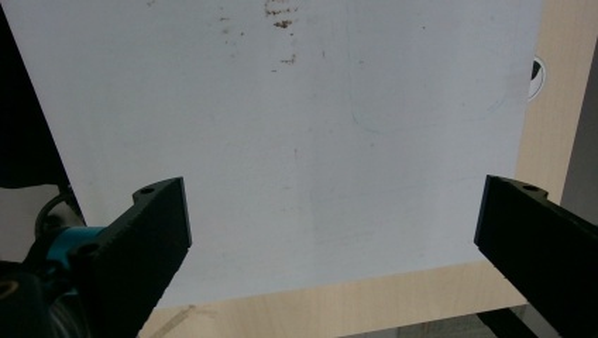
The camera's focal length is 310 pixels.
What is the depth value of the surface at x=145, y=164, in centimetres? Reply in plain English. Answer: The z-distance from the camera to the surface at x=145, y=164 is 32.3 cm.
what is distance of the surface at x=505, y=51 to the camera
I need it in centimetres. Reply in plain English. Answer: Along the camera's viewing axis, the surface at x=505, y=51 is 33.1 cm out.
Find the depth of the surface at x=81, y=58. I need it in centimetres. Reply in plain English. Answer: From the viewpoint of this photo, the surface at x=81, y=58 is 28.0 cm away.
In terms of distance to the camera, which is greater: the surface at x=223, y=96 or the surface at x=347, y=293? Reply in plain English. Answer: Between the surface at x=223, y=96 and the surface at x=347, y=293, the more distant from the lens is the surface at x=347, y=293.
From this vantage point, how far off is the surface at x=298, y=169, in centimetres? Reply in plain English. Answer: The surface at x=298, y=169 is at a depth of 34.7 cm.
